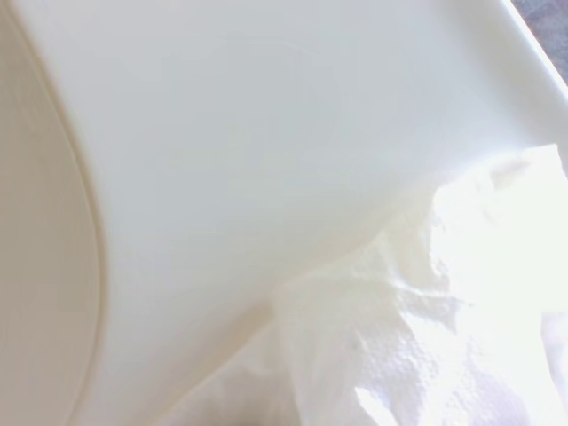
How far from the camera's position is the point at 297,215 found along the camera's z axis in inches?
6.13

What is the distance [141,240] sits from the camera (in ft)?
0.499

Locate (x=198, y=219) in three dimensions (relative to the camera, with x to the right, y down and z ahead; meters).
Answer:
(-0.027, 0.001, 0.153)

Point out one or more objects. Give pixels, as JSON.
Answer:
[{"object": "tissue", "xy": [426, 337]}]

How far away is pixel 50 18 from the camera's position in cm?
14.9

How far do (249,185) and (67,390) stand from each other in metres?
0.079

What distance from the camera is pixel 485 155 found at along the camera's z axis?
6.35 inches

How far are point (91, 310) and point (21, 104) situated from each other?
2.38 inches

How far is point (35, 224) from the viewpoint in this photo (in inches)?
5.92

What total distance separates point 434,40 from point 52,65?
0.110 m

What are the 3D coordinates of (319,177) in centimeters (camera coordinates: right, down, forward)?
(0.8, -1.1, 15.6)

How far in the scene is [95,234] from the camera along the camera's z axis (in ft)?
0.498

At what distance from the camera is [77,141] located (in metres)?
0.150

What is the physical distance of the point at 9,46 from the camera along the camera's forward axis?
0.147 meters

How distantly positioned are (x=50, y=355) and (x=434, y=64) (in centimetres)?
14.0
